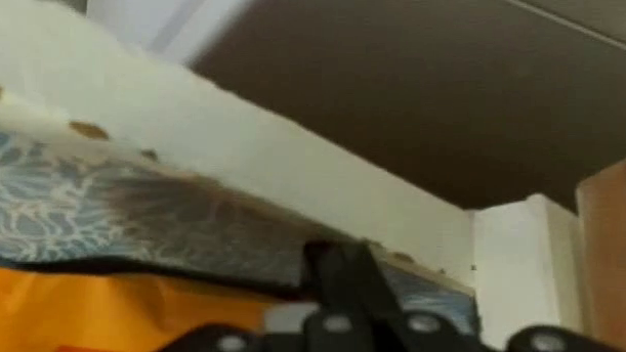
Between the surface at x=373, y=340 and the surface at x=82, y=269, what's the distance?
9.3 centimeters
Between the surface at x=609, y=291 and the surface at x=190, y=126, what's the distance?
10.9 centimeters
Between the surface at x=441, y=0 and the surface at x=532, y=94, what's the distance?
7.5 centimeters
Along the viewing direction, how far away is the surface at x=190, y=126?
13.8 centimeters
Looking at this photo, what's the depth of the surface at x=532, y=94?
31.1 centimeters
